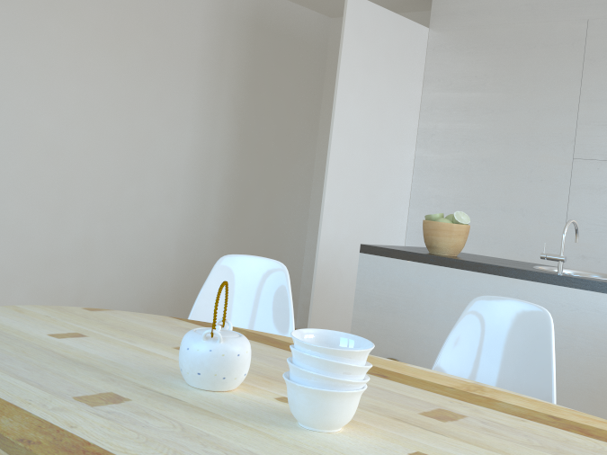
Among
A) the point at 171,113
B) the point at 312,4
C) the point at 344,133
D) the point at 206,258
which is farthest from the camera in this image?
the point at 312,4

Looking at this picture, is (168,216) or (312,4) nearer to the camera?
(168,216)

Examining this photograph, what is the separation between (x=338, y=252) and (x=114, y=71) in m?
1.88

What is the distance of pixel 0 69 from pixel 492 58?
121 inches

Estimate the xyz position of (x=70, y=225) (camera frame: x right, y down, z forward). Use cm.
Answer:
(-148, -1, 502)

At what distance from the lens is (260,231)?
642 cm

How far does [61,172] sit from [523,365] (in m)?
3.43

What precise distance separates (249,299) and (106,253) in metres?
2.68

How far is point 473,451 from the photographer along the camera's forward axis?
141cm

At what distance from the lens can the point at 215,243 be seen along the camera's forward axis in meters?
6.04

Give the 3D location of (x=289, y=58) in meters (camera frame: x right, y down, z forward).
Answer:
(-0.12, -1.38, 6.45)

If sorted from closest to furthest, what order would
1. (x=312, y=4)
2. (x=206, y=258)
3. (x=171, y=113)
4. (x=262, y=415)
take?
(x=262, y=415)
(x=171, y=113)
(x=206, y=258)
(x=312, y=4)

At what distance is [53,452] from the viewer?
1.14 meters

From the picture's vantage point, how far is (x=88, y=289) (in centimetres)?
519

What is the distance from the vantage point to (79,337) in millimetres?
1938

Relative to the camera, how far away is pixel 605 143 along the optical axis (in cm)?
474

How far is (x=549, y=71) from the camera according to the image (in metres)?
4.96

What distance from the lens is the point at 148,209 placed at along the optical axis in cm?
550

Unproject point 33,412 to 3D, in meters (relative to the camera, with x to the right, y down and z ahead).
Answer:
(-0.44, 0.30, 1.32)

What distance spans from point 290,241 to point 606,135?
2.83 m

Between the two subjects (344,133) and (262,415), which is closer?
(262,415)

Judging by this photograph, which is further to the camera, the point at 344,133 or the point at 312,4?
the point at 312,4
